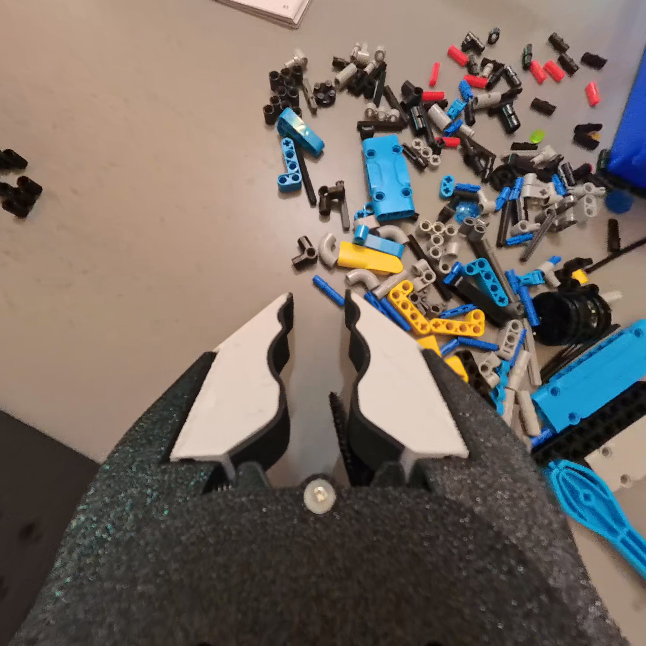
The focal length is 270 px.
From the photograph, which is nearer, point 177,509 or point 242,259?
point 177,509

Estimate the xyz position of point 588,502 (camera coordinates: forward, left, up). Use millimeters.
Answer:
(141, -138, -93)

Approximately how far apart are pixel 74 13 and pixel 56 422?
274mm

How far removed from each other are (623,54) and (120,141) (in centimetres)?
36.4

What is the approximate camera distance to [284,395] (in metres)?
0.078

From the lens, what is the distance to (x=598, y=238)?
0.177m

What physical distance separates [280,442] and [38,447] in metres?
0.150

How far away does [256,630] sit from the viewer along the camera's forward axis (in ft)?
0.122

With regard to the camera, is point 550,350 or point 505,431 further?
point 550,350

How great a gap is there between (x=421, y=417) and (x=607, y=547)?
0.586 feet

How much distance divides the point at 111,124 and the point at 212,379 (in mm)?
203

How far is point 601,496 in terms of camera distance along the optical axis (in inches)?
5.64

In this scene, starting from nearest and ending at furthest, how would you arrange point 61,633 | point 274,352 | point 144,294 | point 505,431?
1. point 61,633
2. point 505,431
3. point 274,352
4. point 144,294

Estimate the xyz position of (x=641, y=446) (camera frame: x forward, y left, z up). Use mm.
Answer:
(149, -175, -68)

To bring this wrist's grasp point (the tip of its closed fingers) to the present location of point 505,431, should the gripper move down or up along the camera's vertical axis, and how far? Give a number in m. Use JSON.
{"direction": "down", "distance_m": 0.042}

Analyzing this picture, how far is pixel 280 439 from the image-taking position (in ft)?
0.240

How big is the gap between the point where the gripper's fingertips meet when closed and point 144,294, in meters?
0.105

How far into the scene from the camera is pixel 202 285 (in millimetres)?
163

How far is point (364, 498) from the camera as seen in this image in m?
0.051

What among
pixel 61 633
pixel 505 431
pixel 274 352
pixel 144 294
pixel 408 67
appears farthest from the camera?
pixel 408 67

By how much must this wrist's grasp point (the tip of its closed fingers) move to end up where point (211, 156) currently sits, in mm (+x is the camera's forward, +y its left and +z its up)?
(24, 72, 93)

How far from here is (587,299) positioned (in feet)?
0.469

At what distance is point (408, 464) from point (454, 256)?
0.434ft

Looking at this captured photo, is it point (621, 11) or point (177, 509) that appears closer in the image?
point (177, 509)

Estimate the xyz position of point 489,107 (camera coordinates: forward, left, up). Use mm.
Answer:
(187, -115, 148)

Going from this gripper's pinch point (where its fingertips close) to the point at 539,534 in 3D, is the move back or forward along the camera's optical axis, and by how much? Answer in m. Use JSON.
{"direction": "back", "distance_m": 0.103}

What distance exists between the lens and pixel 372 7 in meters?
0.199
